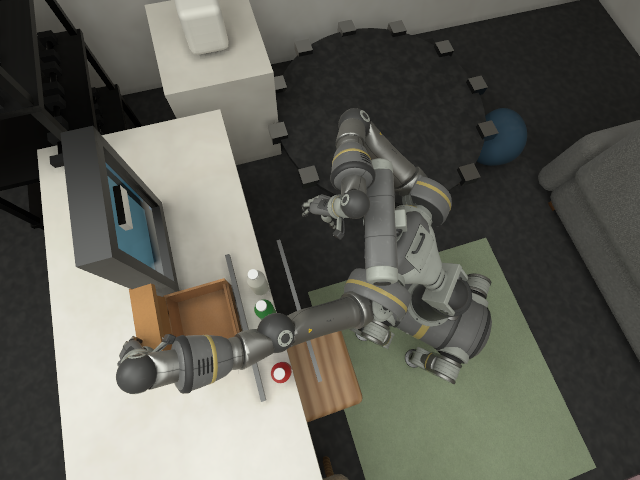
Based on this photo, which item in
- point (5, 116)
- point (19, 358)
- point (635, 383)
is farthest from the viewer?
point (635, 383)

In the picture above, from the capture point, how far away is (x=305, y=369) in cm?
138.8

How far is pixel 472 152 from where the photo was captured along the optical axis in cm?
200.1

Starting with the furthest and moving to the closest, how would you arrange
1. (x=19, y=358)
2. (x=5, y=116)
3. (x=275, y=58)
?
1. (x=275, y=58)
2. (x=19, y=358)
3. (x=5, y=116)

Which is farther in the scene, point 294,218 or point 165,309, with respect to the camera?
point 294,218

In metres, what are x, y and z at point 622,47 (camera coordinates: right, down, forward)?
(2.365, -1.505, 2.764)

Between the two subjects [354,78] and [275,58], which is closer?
[354,78]

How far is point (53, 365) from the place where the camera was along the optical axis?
1847mm

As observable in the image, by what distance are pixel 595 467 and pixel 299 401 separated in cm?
173.2

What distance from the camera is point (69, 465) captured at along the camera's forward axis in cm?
108.8

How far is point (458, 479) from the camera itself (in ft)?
5.79

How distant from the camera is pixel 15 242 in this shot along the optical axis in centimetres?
204.0

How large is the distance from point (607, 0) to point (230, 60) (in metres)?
3.19

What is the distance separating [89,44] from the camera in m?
2.00

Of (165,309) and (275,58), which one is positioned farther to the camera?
(275,58)

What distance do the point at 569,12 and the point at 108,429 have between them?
4021 millimetres

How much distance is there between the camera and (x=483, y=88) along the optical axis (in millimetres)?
2114

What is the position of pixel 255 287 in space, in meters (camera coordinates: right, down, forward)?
(-0.208, 0.153, 1.138)

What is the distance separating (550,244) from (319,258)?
1448 mm

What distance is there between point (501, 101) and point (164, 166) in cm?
233.5

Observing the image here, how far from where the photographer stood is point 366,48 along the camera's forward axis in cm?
220.1

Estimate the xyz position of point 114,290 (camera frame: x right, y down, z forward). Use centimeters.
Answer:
(-73.2, 18.0, 126.0)

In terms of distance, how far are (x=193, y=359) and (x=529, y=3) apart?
11.454 ft
